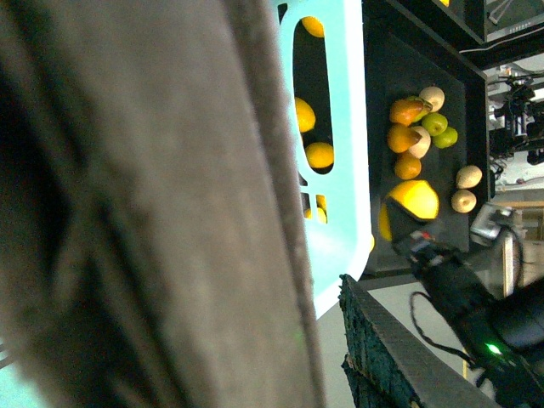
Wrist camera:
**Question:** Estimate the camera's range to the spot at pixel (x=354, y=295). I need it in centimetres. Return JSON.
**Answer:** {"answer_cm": 8.7}

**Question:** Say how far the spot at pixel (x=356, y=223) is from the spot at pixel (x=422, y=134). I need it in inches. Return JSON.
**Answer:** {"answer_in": 30.7}

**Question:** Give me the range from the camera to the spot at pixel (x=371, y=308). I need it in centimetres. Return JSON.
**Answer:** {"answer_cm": 8.2}

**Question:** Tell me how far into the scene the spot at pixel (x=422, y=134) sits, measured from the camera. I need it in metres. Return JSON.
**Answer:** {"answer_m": 0.928}

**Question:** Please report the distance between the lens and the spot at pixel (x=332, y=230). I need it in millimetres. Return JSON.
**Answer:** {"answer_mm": 284}

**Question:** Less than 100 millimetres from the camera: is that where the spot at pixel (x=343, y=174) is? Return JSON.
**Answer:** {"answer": false}

